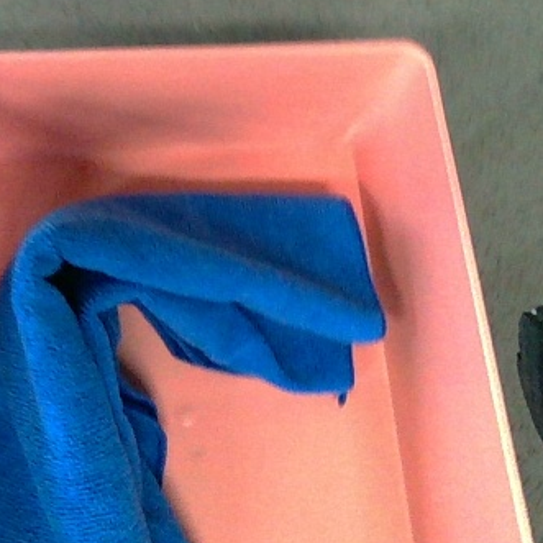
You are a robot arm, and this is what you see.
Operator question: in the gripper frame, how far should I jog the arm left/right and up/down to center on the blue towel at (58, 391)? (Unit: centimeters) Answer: left 6.0 centimeters and down 14.2 centimeters
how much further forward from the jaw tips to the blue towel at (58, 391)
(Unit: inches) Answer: 4.4 inches
